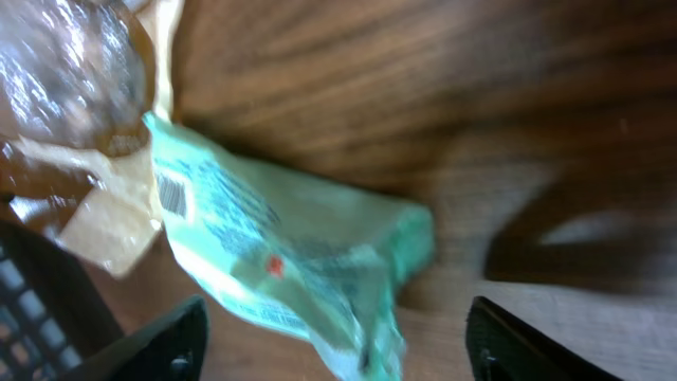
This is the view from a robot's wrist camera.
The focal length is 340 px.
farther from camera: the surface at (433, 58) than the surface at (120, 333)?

no

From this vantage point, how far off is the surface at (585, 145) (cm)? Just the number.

7.7

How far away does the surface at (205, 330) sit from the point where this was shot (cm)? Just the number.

9.7

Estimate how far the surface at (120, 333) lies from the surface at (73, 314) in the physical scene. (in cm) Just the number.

5.7

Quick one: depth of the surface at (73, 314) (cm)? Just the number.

36.7

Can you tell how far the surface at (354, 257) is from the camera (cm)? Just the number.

9.5

